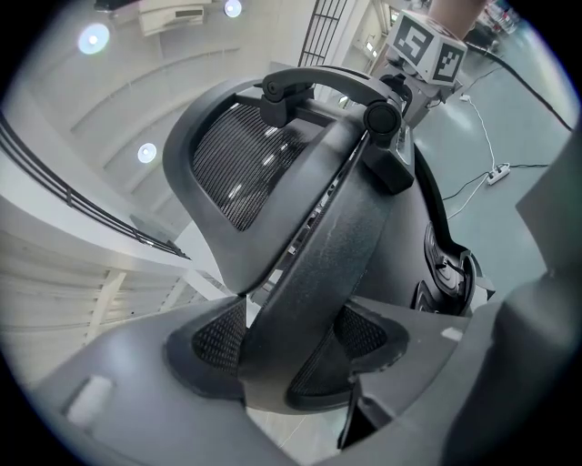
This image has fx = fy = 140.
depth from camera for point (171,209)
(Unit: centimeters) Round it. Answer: Approx. 444 cm
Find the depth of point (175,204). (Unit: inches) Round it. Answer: Approx. 177 in
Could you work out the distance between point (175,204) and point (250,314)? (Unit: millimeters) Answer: Approx. 5234 mm
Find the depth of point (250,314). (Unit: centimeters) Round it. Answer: Approx. 218 cm
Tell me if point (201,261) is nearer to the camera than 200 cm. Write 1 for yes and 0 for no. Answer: 0
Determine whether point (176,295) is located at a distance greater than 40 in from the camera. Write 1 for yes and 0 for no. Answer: 1
